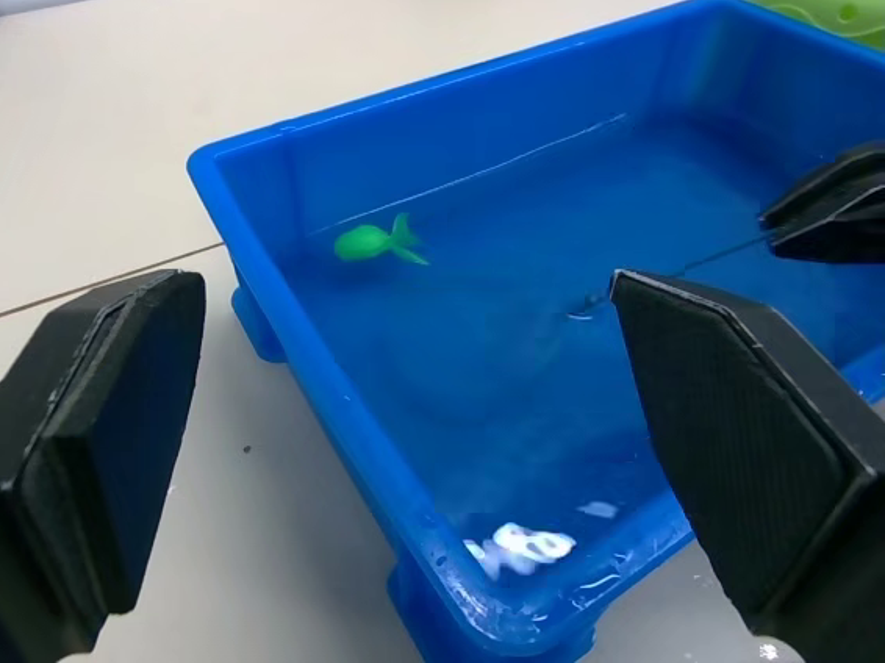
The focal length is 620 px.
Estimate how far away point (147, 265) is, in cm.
27.4
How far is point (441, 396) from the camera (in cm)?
22.0
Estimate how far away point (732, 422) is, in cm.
6.9
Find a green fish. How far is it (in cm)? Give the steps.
Pixel: (365, 241)
Edge pixels: (342, 234), (418, 239)
Span in the image = sqrt((418 - 342)^2 + (239 - 234)^2) = 76 px
Actual span: about 3.5 cm
Distance from the camera = focal length * actual span / span in the image = 620 * 3.5 / 76 = 28.6 cm
